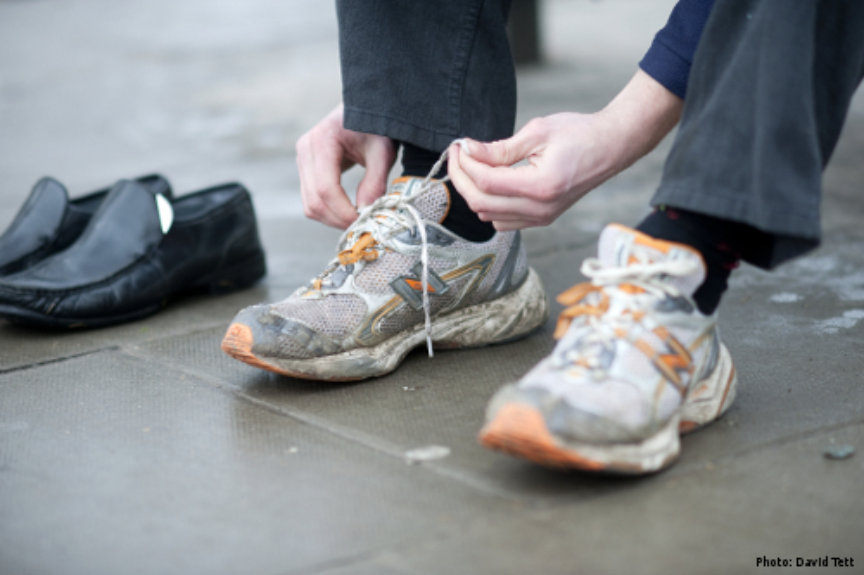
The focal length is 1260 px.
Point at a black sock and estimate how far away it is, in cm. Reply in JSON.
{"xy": [709, 246], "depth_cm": 97.9}
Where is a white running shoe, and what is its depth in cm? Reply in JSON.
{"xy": [396, 296], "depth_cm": 114.8}
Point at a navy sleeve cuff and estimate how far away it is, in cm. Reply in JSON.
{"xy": [666, 68], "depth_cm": 103.2}
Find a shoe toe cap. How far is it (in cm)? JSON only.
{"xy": [273, 337], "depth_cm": 108.4}
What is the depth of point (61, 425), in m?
1.06
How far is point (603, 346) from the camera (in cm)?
94.2
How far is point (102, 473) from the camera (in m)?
0.97
